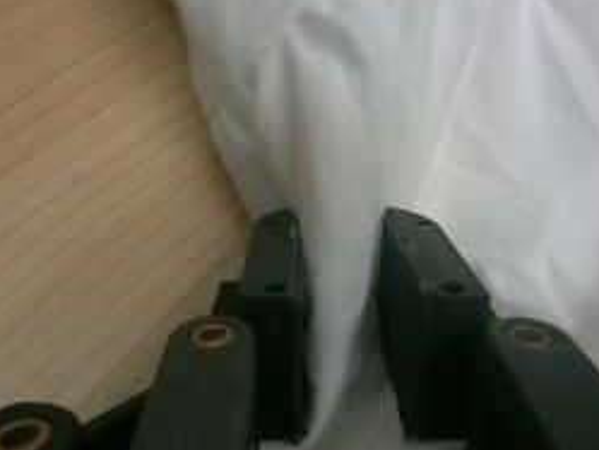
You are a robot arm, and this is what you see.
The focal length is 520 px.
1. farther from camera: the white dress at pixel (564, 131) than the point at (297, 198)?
Yes
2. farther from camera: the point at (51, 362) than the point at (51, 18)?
No
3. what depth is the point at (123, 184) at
126 mm
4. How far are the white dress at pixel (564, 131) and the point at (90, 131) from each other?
122 mm
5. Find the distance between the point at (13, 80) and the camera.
133 mm
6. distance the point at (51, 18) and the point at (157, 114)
43 mm
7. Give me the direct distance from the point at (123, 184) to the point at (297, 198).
50 mm
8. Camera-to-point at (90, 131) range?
130 mm
